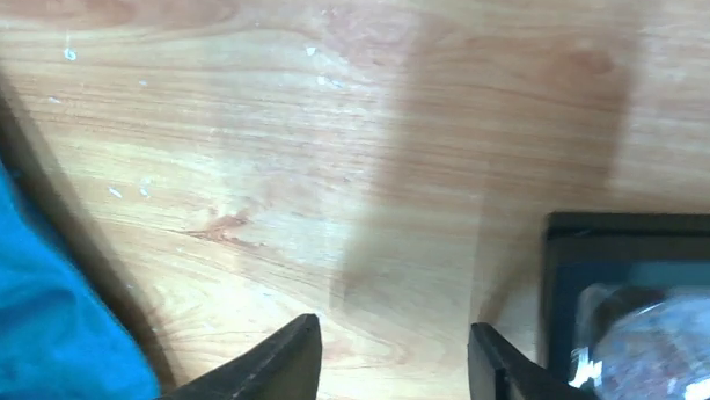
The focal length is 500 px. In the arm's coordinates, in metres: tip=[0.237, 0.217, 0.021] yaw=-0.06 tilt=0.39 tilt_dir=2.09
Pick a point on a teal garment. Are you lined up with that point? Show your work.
Teal garment: pixel (36, 365)
Spot straight below the gripper: (398, 313)
Error right in the image ≈ -0.139 m
Error up in the image ≈ -0.034 m
Image right, in the arm's axes = (cos(yaw), sin(yaw)) = (cos(-0.06), sin(-0.06)) = (0.998, -0.060)
Image up, in the arm's axes = (-sin(yaw), cos(yaw)) = (0.060, 0.998)
Move = error right * image right + error up * image up = -0.139 * (0.998, -0.060) + (-0.034) * (0.060, 0.998) = (-0.141, -0.026) m
Goal = tip + move = (0.237, 0.217) + (-0.141, -0.026) = (0.096, 0.191) m
Length of the move = sqrt((-0.141)^2 + (-0.026)^2) = 0.143 m
Lined up (within 0.02 m)? 0.143 >= 0.02, so no
